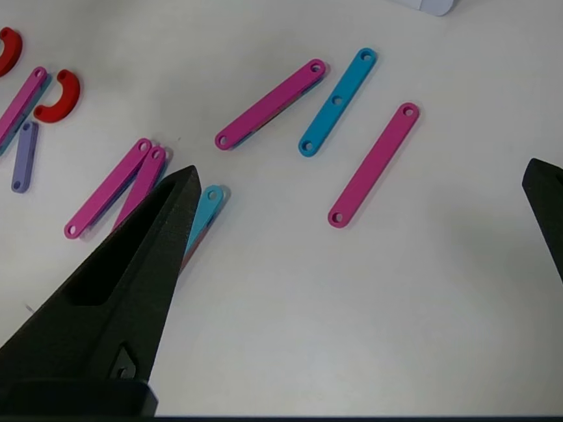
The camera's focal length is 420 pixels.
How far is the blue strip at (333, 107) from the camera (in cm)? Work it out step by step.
Physical span ≈ 12.1 cm
Edge pixels: (302, 155), (372, 49)
Apparent span = sqrt((372 - 302)^2 + (155 - 49)^2) = 127 px
Depth = focal length * physical span / apparent span = 420 * 12.1 / 127 = 40.0 cm
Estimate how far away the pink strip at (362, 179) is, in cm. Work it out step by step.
Physical span ≈ 13.0 cm
Edge pixels: (333, 225), (414, 103)
Apparent span = sqrt((414 - 333)^2 + (225 - 103)^2) = 146 px
Depth = focal length * physical span / apparent span = 420 * 13.0 / 146 = 37.4 cm
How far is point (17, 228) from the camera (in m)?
0.464
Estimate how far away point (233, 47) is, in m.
0.451
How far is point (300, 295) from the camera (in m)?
0.364
